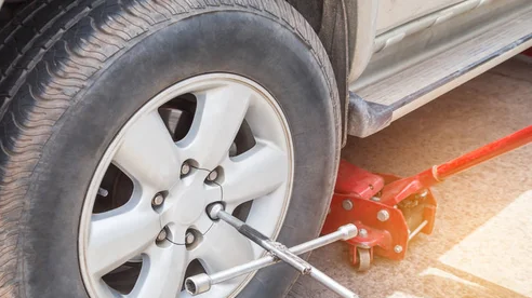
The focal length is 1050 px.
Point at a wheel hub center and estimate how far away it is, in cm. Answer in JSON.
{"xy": [187, 201], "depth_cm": 169.0}
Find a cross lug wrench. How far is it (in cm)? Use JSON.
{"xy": [274, 257], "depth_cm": 172.5}
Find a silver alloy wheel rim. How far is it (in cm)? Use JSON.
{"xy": [185, 203], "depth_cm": 168.8}
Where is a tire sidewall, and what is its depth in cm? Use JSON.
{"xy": [83, 156], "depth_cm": 151.7}
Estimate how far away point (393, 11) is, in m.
1.997
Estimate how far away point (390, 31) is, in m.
2.050
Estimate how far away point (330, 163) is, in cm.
188.5
